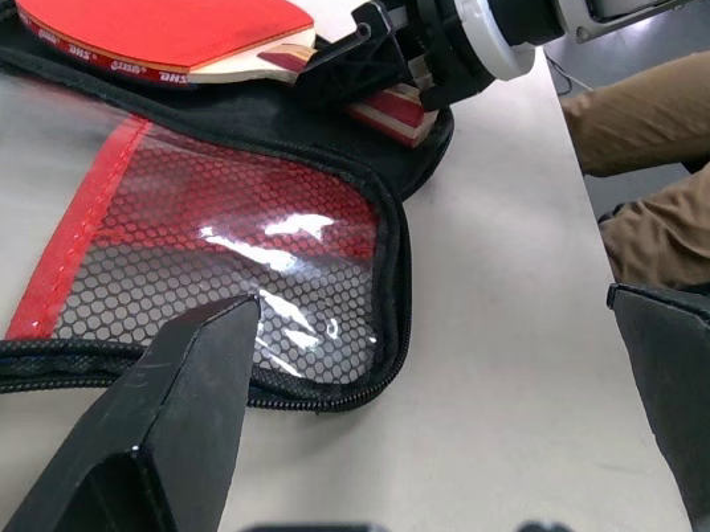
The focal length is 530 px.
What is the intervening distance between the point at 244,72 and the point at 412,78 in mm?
76

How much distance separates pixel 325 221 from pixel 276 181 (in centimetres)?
2.6

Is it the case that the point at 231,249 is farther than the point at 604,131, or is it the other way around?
the point at 604,131

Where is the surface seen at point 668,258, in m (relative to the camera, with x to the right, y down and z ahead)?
(0.442, -0.010, 0.708)

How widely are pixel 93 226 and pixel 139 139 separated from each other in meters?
0.049

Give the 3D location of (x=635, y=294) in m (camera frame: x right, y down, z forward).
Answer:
(0.052, 0.005, 0.094)

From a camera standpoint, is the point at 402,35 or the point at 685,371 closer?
the point at 685,371

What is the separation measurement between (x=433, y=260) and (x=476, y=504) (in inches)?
3.90

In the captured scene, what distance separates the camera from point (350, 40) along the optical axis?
0.731 ft

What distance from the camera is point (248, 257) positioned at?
0.595 feet

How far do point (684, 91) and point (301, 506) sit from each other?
885 mm

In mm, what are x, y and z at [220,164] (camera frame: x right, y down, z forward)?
(-52, -40, 206)

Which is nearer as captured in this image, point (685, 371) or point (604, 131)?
point (685, 371)

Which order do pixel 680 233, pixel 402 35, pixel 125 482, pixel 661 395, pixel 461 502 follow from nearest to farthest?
pixel 125 482 < pixel 661 395 < pixel 461 502 < pixel 402 35 < pixel 680 233

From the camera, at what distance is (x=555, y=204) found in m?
0.254

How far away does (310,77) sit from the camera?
24.1 centimetres

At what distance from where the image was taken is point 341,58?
22.9 centimetres

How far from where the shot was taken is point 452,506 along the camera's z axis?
0.518 ft

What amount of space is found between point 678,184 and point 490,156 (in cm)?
60.5

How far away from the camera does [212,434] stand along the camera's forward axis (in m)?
0.077

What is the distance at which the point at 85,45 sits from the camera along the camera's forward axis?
8.35 inches

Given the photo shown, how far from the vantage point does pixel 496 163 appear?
0.272 metres

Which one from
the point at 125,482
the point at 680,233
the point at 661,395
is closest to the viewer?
the point at 125,482
